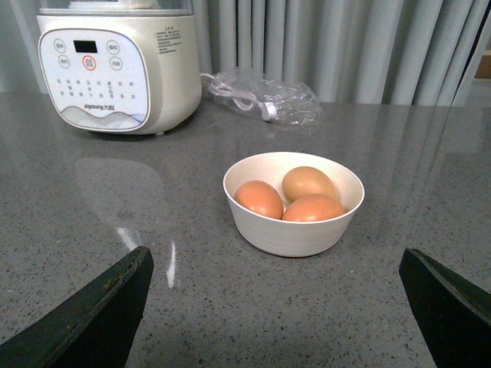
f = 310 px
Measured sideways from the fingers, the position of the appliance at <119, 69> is 17.4 centimetres to the left.
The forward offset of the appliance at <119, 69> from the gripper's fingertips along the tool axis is 34.2 centimetres.
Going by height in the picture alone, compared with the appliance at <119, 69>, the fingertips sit lower.
